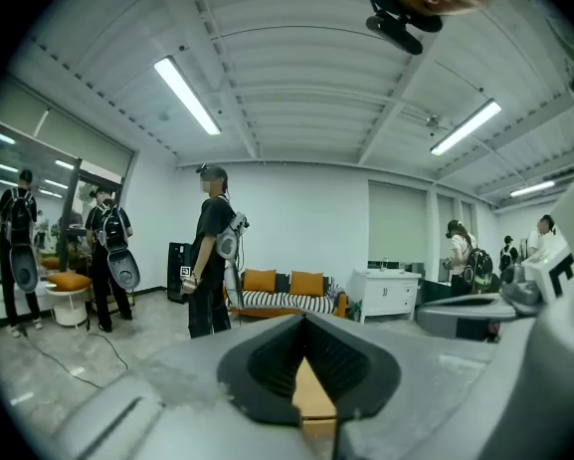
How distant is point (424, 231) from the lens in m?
2.35

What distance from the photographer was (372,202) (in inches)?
98.35

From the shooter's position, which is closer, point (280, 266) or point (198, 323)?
point (198, 323)

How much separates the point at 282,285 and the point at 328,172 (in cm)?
208.9

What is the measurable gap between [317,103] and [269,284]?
2522 mm

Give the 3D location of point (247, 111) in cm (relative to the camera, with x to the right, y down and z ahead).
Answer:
(-54.4, -156.8, 169.5)

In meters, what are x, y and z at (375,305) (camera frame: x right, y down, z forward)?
(1.250, 1.070, 1.793)

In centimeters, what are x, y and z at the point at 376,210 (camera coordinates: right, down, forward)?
(162.5, -36.9, 247.6)

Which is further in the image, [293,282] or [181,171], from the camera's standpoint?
[181,171]

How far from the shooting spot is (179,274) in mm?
2206

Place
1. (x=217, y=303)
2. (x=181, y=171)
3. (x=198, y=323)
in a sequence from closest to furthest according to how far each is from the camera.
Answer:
1. (x=198, y=323)
2. (x=217, y=303)
3. (x=181, y=171)

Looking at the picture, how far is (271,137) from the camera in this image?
7.338 ft

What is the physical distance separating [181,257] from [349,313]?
2815mm

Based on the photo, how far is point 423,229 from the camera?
235.4 cm

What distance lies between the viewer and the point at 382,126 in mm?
1452

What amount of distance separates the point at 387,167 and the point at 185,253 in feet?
12.34

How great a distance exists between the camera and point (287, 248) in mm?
2463

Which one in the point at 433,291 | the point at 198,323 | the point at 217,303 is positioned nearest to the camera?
the point at 198,323

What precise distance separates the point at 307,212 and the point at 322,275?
1054 millimetres

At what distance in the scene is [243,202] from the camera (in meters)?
2.65

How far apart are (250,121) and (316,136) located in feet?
3.31

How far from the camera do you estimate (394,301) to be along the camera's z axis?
5.791 feet

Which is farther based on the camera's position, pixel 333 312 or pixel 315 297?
pixel 315 297
